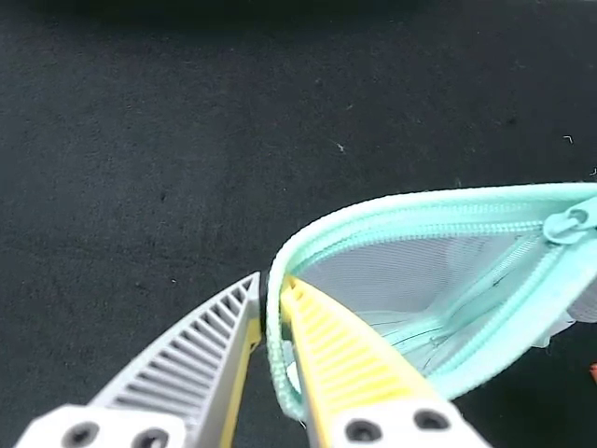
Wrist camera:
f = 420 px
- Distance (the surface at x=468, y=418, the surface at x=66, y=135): 32.9 centimeters
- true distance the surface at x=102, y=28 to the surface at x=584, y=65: 35.9 centimeters
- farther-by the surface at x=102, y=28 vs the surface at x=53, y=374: 4.7 centimeters
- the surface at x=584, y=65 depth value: 31.1 centimeters
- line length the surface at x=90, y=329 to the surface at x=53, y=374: 3.6 centimeters
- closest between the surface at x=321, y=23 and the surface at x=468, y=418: The surface at x=468, y=418
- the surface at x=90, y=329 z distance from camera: 27.8 centimeters
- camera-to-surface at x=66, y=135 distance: 30.4 centimeters
